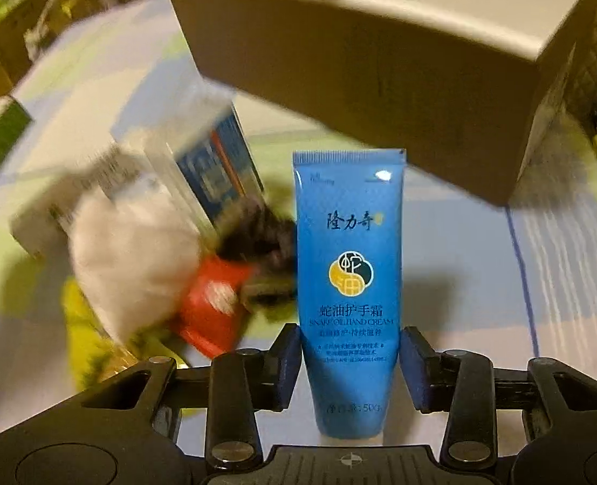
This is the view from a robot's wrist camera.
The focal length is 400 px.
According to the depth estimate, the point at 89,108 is 37.6 cm from the camera.
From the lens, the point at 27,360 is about 21.6 cm away.
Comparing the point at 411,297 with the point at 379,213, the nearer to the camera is the point at 379,213.
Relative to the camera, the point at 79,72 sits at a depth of 44.2 cm.
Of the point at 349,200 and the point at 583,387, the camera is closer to the point at 583,387.
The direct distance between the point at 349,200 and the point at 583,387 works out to 7.9 cm.
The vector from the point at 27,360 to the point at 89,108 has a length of 27.4 cm.
